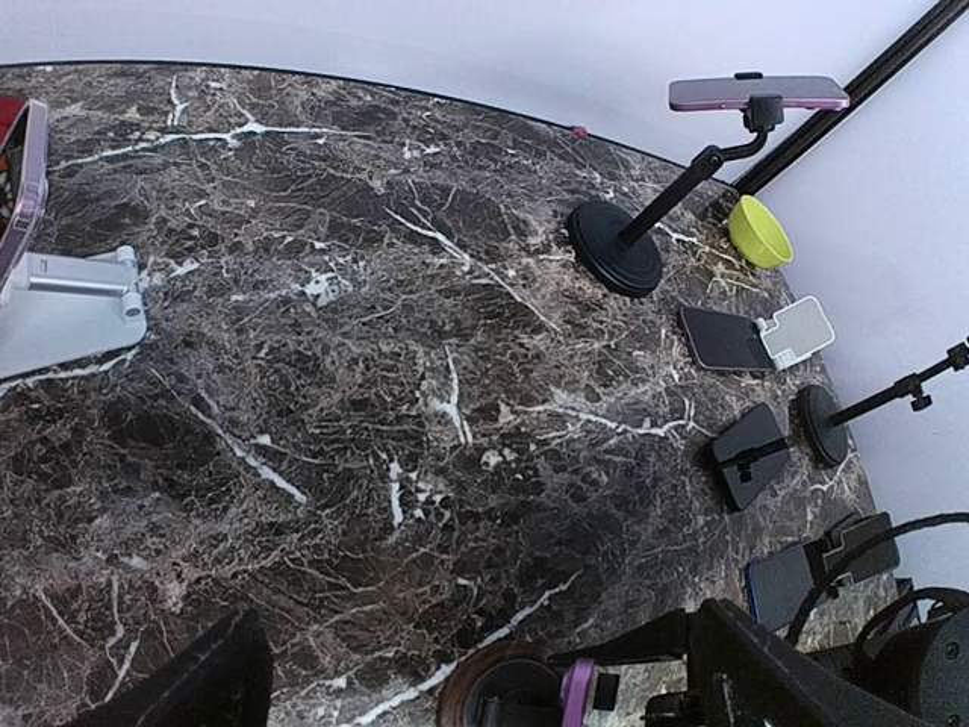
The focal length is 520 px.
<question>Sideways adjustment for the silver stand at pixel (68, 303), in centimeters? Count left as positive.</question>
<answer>+23.1</answer>
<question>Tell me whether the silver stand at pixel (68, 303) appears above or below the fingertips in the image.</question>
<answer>above</answer>
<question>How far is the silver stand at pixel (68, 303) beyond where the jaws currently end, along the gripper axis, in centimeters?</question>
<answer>16.1</answer>
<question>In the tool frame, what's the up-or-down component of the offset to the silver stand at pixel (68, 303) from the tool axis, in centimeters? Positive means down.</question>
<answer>-2.5</answer>
